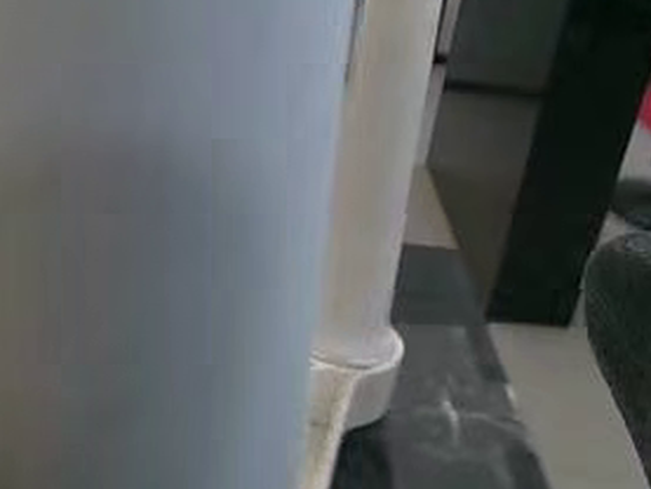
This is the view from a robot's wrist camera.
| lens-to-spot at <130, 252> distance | 5.9cm. |
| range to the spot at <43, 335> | 6.1cm. |
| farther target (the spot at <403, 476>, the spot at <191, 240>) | The spot at <403, 476>. |
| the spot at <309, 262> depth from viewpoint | 7.6cm. |
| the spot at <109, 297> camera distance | 6.0cm. |
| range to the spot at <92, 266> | 5.9cm. |
